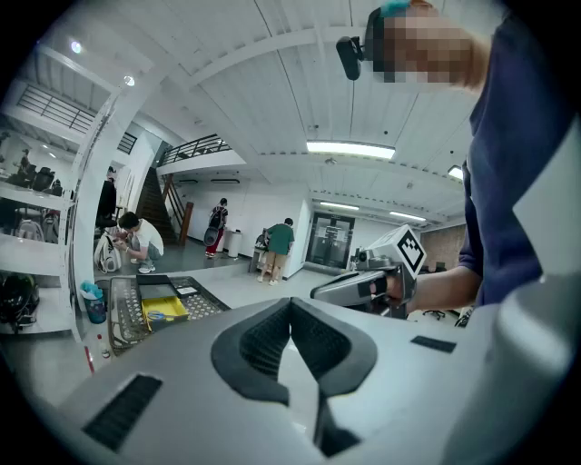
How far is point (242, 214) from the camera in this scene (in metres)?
4.187

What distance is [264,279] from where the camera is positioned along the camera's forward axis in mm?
3359

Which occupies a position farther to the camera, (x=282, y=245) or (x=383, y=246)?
(x=282, y=245)

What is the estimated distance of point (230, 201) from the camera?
4354 millimetres

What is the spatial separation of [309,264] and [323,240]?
4.006 ft

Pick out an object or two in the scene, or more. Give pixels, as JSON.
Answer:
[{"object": "yellow box", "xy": [165, 312]}]

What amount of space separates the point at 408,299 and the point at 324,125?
2.358 metres

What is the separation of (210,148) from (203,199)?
1894mm

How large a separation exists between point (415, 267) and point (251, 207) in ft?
14.124

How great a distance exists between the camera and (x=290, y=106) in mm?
1507

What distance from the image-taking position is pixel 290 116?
1691mm

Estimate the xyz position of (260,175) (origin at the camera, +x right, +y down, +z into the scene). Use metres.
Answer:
(-0.917, -1.723, 4.017)

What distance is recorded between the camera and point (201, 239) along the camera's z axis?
4.374 metres

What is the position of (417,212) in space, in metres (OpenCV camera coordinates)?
(4.266, -0.623, 3.644)

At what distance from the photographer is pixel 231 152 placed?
309.2cm

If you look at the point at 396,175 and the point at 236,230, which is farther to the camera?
the point at 236,230

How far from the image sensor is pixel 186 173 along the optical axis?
4.024m
